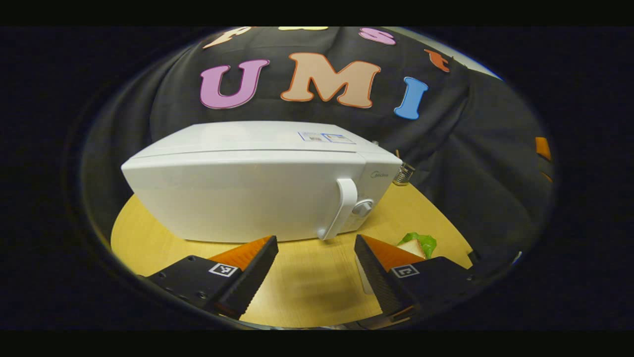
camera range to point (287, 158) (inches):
6.7
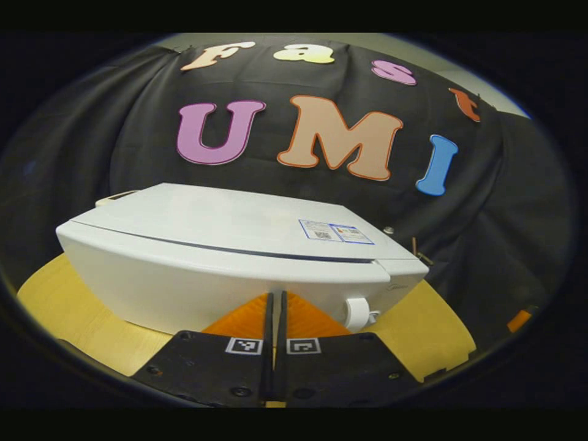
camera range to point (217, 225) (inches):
6.8
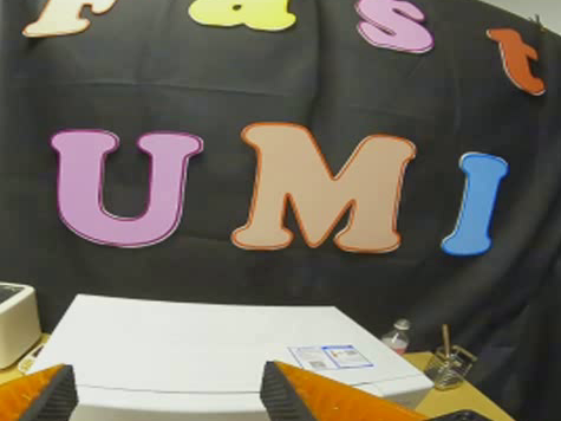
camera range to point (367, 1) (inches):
27.6
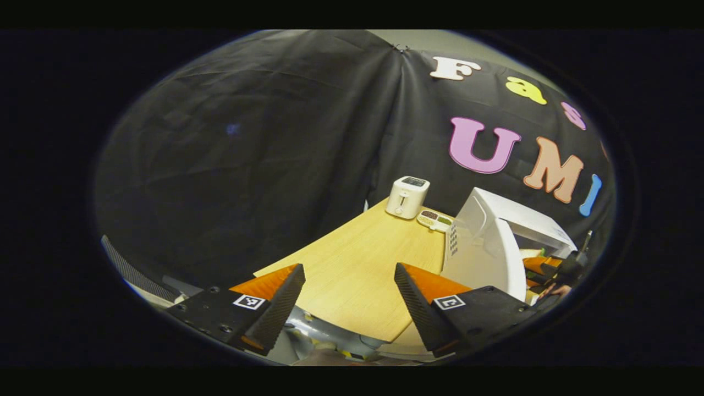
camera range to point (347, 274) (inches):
13.2
